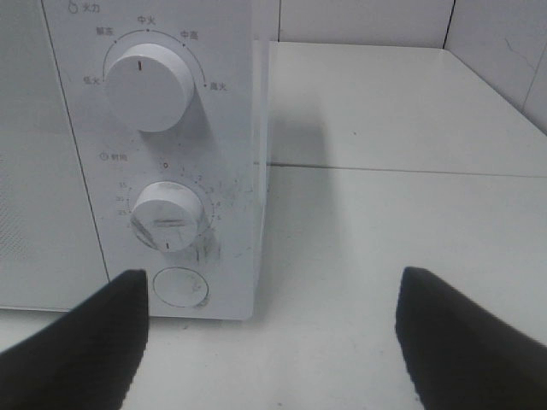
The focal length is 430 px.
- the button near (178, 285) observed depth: 27.5 centimeters
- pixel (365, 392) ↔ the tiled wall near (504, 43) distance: 69.7 centimeters
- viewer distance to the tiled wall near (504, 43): 74.5 centimeters
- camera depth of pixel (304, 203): 44.9 centimeters
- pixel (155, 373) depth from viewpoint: 27.6 centimeters
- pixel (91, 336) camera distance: 8.4 centimeters
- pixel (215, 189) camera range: 23.5 centimeters
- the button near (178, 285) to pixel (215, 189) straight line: 8.0 centimeters
